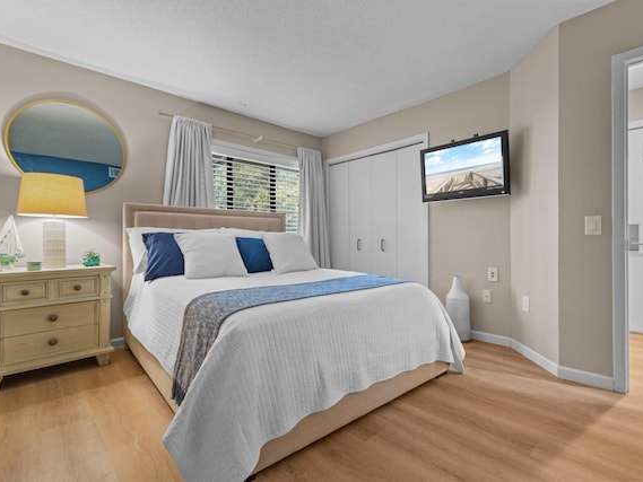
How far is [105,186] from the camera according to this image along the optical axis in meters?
3.00

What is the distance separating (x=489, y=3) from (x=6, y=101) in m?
3.66

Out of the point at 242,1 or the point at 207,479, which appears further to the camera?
the point at 242,1

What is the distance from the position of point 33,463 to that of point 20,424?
1.49ft

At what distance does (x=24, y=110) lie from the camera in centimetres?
263

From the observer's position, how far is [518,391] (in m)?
2.08

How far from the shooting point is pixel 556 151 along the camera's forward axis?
2311 millimetres

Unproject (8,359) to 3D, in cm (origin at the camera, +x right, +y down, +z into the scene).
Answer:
(-213, 81, 223)

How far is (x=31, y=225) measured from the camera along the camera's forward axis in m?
2.67

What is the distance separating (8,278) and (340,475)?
8.10 feet

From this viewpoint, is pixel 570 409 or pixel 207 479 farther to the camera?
pixel 570 409

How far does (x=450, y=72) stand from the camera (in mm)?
2928

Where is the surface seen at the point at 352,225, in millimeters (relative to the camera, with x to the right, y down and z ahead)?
(439, -224, 4484)

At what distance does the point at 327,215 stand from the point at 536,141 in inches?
110

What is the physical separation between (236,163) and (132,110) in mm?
1184

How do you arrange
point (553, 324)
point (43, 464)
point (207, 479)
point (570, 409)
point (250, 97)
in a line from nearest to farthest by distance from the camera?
1. point (207, 479)
2. point (43, 464)
3. point (570, 409)
4. point (553, 324)
5. point (250, 97)

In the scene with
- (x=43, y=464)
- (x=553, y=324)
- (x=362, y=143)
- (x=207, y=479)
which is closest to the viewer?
(x=207, y=479)

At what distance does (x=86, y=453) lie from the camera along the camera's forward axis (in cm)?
154

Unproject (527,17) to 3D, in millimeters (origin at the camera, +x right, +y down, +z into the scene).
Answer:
(1451, -1576, 2188)

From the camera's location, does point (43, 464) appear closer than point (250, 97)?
Yes

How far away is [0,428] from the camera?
68.9 inches

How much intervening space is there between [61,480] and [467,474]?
1.72 m

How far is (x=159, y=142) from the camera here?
333 cm
